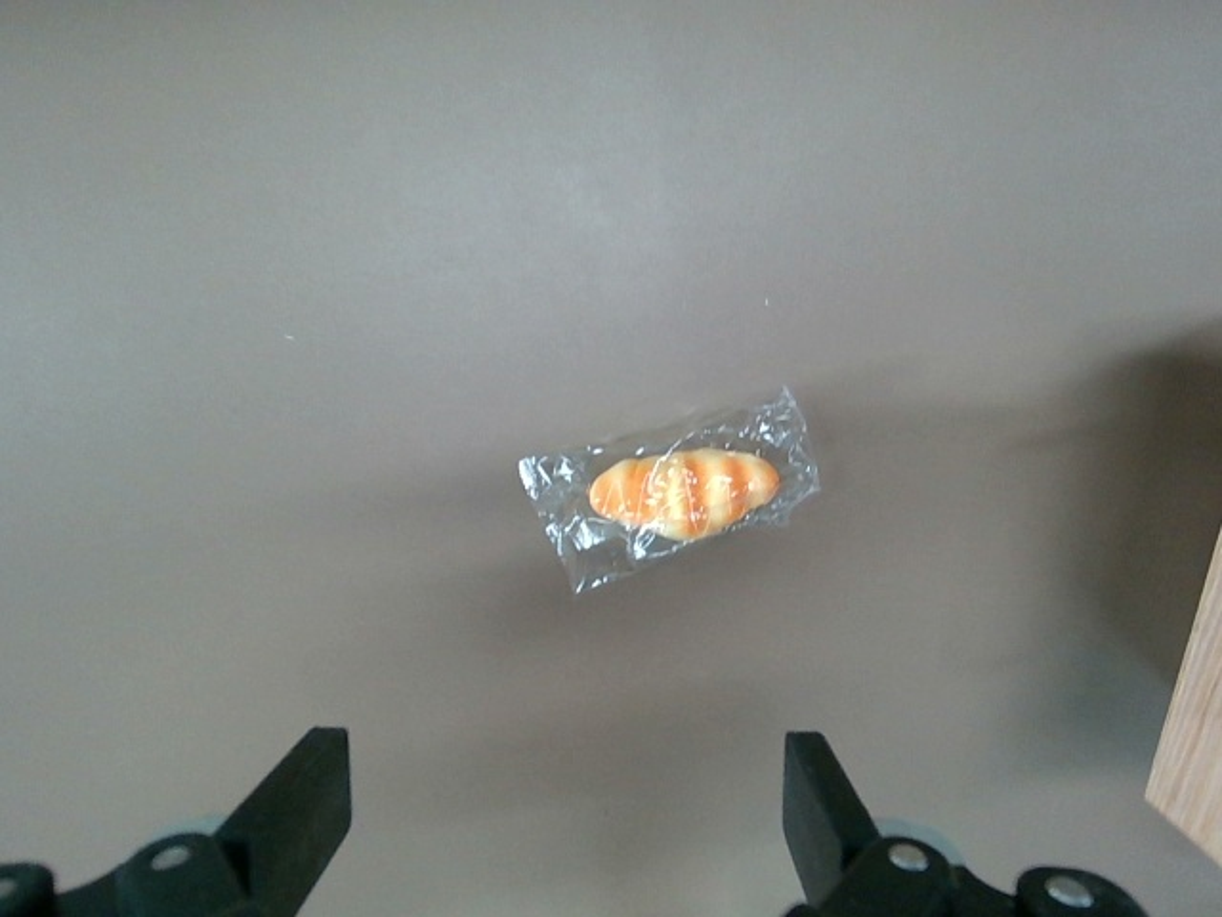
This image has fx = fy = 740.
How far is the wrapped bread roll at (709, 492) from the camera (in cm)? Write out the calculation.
Physical size ≈ 14.2 cm
Endpoints: (592, 508), (779, 484)
Size in the image = √((779 - 592)² + (508 - 484)²) = 189 px
Depth = focal length × physical size / size in the image = 740 × 14.2 / 189 = 55.6 cm
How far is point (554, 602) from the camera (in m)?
0.58
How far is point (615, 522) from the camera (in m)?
0.56
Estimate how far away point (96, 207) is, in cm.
51.5
